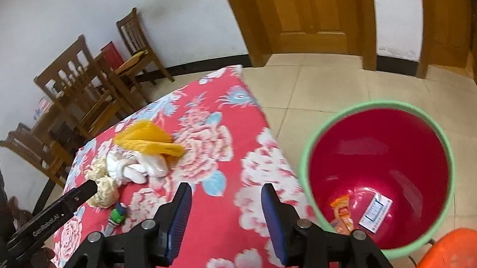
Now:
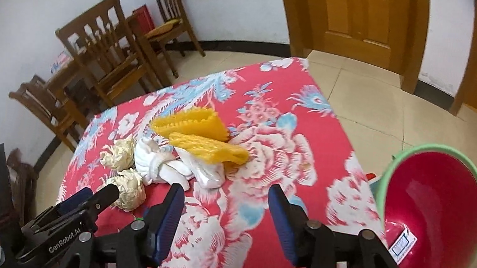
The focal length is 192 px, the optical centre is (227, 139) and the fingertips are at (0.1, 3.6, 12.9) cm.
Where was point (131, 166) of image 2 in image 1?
[106, 175]
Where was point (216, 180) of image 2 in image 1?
[160, 170]
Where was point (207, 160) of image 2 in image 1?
[150, 155]
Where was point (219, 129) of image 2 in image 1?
[159, 134]
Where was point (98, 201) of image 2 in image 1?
[77, 194]
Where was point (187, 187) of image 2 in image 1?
[144, 181]
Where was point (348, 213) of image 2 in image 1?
[261, 175]
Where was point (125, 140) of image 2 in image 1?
[101, 159]
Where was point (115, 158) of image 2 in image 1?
[94, 172]
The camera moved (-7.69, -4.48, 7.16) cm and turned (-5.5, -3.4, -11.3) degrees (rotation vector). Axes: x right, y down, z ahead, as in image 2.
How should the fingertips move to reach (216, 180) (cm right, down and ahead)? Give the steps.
Same point in image 1: (160, 170)
Lens distortion: too large to triangulate
Depth by eye ≈ 21.1 cm
Right of the camera ≈ -1.2 cm
Down from the camera ≈ 4.7 cm
Offset = (right, down, depth) − fingertips = (-1.2, 4.7, 21.1) − (0.1, 3.6, 12.9) = (-1.3, 1.1, 8.2) cm
Is that point where the fingertips would close? no
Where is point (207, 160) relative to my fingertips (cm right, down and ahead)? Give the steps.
Same point in image 1: (150, 155)
Lens distortion: too large to triangulate
Depth by eye ≈ 16.7 cm
Right of the camera = (x − centre x) × depth / focal length = (207 − 227) × 16.7 / 192 = -1.7 cm
Down from the camera = (y − centre y) × depth / focal length = (160 − 139) × 16.7 / 192 = 1.8 cm
Offset = (right, down, depth) − fingertips = (-1.7, 1.8, 16.7) − (0.1, 3.6, 12.9) = (-1.8, -1.8, 3.8) cm
Is that point where the fingertips would close? no
